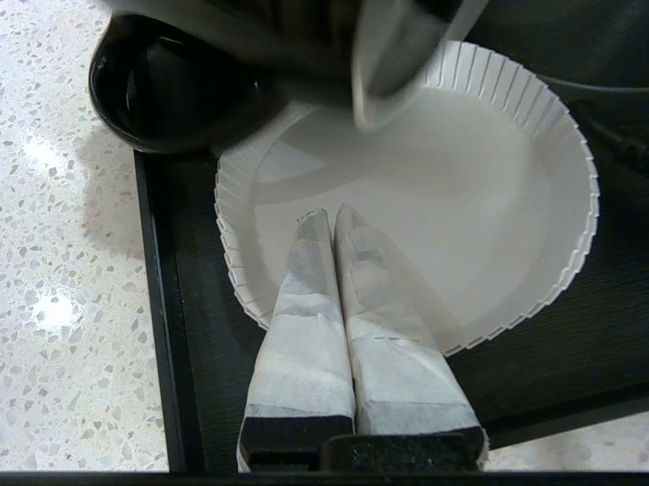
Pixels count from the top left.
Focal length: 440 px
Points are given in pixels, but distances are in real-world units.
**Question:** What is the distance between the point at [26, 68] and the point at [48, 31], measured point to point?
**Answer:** 2.2 cm.

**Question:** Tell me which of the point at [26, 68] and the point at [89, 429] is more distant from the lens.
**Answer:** The point at [26, 68].

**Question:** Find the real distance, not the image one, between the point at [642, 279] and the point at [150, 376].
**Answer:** 15.8 cm.

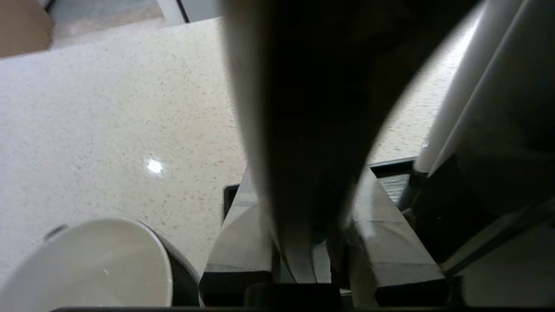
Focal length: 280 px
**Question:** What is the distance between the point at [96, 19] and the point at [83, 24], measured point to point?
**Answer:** 9.3 cm.

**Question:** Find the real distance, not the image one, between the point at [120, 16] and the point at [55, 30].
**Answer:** 48.0 cm.

